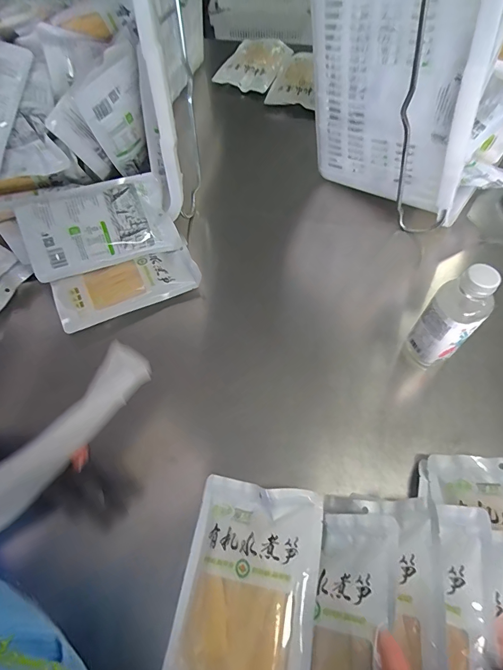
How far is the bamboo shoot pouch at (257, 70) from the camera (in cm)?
107.5
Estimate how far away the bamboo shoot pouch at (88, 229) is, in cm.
66.9
